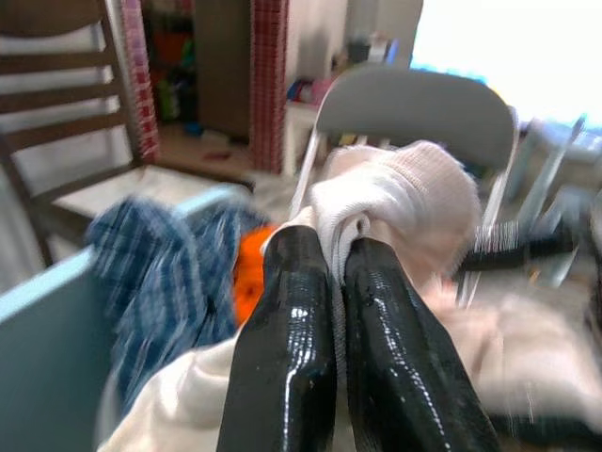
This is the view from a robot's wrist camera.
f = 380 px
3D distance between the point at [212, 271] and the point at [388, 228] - 20.2 cm.
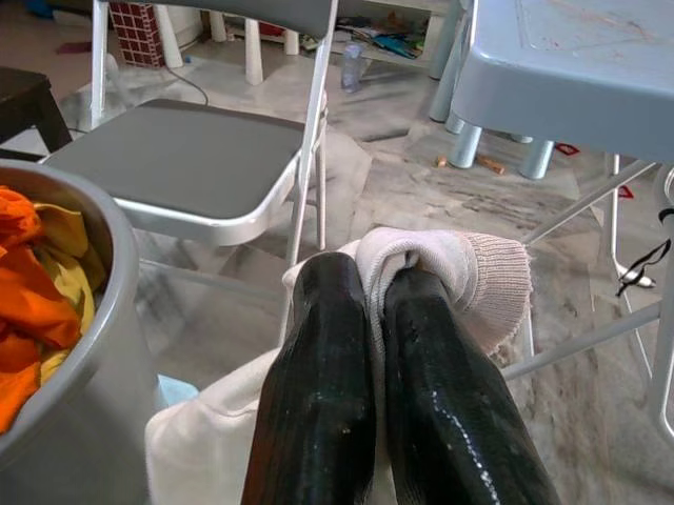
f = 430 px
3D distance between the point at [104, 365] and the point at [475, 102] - 30.7 cm.
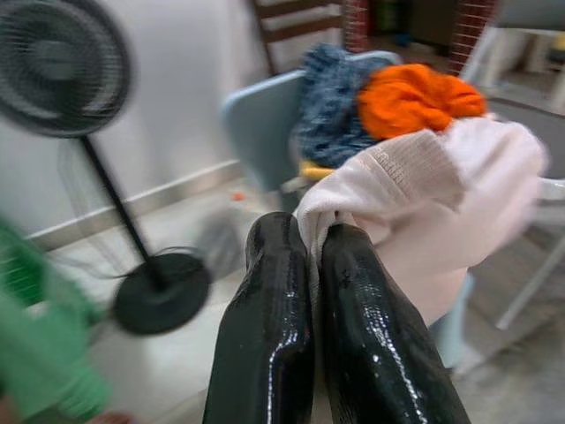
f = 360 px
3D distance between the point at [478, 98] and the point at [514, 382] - 70.5 cm.
